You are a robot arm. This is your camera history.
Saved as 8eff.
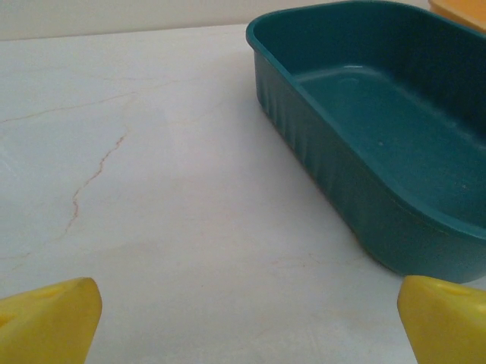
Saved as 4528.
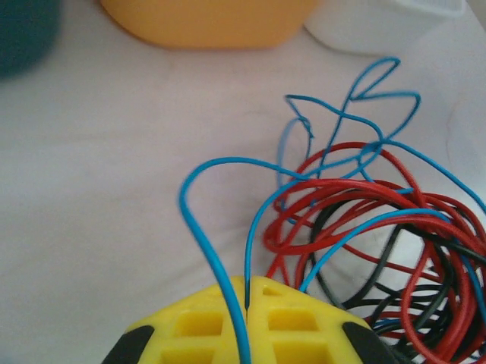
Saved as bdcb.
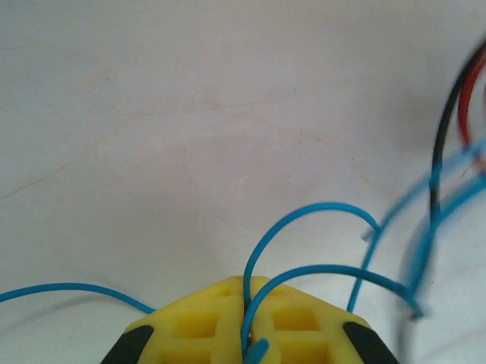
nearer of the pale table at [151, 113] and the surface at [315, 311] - the surface at [315, 311]
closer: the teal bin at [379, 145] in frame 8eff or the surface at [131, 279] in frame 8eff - the surface at [131, 279] in frame 8eff
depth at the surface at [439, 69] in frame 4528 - 35.1 cm
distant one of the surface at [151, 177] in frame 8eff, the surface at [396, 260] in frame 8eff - the surface at [151, 177] in frame 8eff
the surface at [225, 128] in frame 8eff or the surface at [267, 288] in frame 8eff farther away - the surface at [225, 128] in frame 8eff
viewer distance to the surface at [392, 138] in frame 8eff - 23.7 cm
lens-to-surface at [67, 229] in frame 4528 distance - 12.6 cm
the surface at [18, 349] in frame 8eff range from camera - 6.3 cm
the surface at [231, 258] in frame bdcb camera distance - 10.7 cm
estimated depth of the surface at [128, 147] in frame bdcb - 10.2 cm
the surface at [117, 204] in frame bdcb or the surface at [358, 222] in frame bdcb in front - the surface at [117, 204] in frame bdcb
